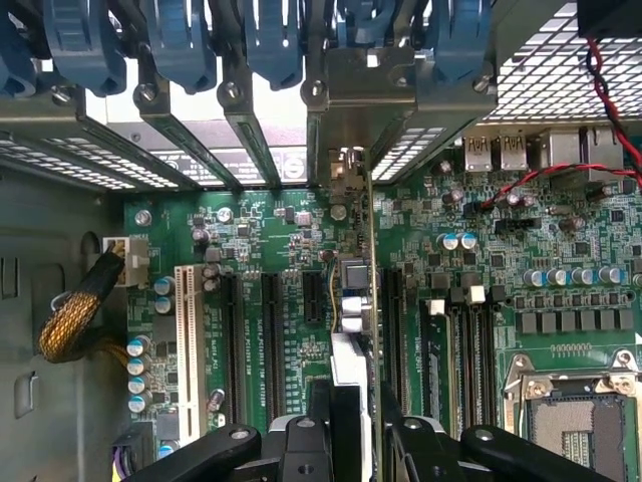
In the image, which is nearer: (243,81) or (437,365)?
(243,81)

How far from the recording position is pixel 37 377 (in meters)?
0.15

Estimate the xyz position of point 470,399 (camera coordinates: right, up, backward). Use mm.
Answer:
(78, -80, -203)

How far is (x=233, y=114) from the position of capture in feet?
0.32

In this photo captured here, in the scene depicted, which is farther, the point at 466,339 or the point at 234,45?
the point at 466,339

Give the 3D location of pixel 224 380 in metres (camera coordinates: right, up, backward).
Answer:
(-0.049, -0.069, -0.201)

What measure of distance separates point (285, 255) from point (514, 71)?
128mm

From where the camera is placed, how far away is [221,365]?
7.95 inches

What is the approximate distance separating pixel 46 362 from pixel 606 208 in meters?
0.27

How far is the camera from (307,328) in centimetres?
20.4

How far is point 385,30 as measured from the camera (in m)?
0.09

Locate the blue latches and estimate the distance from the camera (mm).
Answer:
(276, 40), 83 mm

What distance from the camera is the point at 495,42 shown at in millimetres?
95

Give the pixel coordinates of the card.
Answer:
(351, 301)

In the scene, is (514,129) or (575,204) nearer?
(514,129)

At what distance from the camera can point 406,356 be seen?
8.03 inches

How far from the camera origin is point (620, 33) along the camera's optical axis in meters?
0.08

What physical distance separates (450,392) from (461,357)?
0.061ft

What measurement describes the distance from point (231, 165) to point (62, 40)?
127mm
